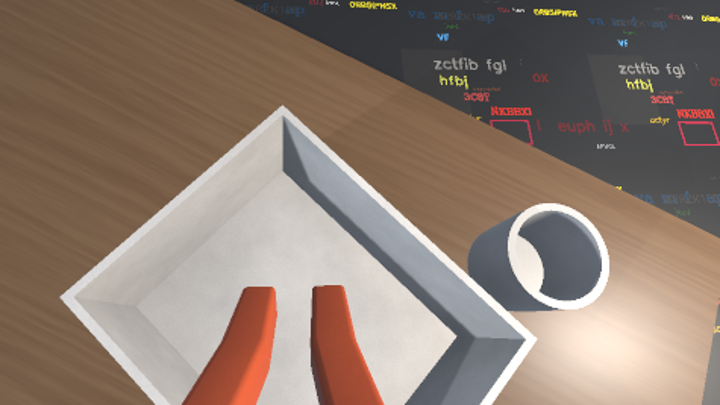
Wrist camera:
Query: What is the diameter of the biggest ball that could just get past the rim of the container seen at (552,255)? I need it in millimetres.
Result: 49mm.
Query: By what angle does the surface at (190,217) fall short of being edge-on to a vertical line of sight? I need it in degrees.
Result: 0 degrees.
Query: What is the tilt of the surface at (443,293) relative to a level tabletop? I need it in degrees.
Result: 90 degrees.
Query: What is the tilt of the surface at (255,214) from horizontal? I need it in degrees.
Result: 0 degrees.
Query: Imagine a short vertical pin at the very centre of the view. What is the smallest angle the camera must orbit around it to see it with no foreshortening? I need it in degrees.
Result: 71 degrees.
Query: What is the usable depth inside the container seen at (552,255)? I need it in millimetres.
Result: 55mm.
